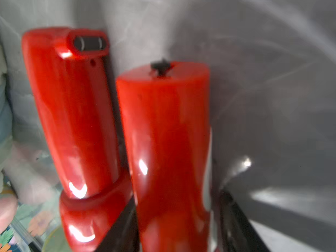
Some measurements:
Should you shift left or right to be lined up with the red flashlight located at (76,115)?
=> left
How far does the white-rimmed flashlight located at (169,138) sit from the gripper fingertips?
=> 54 mm
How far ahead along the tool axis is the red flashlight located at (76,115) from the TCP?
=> 16 mm
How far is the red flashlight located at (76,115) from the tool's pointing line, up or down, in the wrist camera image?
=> up by 40 mm
